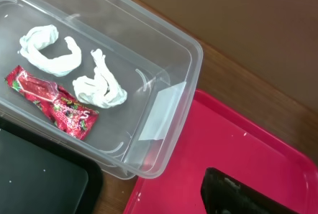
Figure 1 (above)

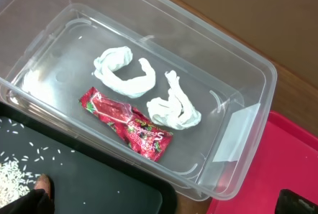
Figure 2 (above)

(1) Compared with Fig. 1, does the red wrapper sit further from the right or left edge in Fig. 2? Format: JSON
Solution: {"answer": "left"}
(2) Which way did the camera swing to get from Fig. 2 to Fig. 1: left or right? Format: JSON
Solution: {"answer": "right"}
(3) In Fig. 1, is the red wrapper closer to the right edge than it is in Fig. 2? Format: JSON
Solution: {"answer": "no"}
